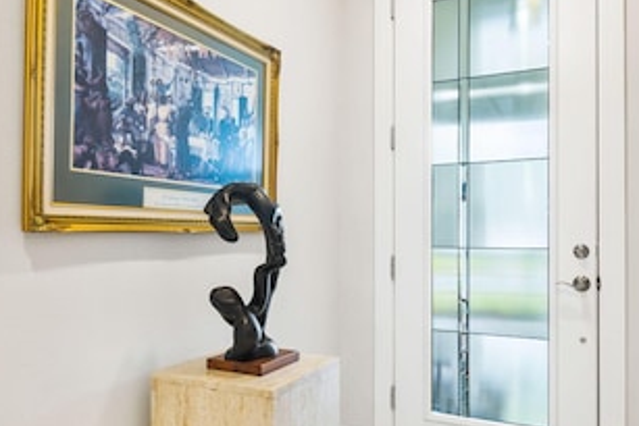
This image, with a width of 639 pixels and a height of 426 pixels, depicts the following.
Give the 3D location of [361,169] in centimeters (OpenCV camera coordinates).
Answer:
(21, -20, 274)

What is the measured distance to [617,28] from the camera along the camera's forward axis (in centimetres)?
222

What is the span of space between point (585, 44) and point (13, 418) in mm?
2367

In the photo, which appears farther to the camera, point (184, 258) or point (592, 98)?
point (592, 98)

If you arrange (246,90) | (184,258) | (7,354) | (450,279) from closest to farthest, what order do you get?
(7,354), (184,258), (246,90), (450,279)

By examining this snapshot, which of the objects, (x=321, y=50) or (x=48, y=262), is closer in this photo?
(x=48, y=262)

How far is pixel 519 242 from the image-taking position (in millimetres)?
2362

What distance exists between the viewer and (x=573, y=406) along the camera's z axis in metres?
2.18

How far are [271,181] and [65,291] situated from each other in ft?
3.28

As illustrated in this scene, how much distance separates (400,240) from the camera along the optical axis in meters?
2.62

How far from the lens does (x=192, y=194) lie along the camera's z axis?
1.76 metres

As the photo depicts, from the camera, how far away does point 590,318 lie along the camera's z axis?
7.18ft

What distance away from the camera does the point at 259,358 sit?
1.48 meters

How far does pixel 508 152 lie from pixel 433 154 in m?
0.34

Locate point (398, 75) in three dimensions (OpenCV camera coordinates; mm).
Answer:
(384, -644, 2686)

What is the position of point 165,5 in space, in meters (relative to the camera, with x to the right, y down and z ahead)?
(-0.45, -0.60, 1.68)

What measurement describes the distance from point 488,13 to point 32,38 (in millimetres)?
1919

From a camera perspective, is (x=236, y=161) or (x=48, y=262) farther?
(x=236, y=161)

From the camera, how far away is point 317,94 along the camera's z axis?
2.62 m

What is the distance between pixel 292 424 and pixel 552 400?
1.38 m

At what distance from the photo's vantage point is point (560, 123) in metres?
2.30

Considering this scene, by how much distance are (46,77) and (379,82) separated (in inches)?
67.3

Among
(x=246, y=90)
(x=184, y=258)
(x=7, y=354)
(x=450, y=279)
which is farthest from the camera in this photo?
(x=450, y=279)
